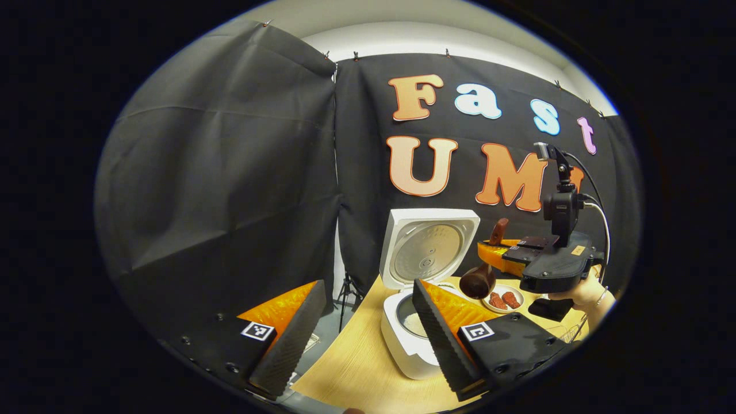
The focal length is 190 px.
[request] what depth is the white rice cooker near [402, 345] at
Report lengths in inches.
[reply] It's roughly 10.2 in from the lens.
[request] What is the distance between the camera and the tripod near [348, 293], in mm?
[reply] It's 1157 mm away.
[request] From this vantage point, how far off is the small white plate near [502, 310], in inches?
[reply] About 16.0 in.
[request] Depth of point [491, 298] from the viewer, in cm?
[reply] About 49.9 cm.
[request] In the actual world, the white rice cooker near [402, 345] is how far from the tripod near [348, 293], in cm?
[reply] Somewhere around 99.6 cm.
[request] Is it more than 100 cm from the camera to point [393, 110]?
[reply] nope
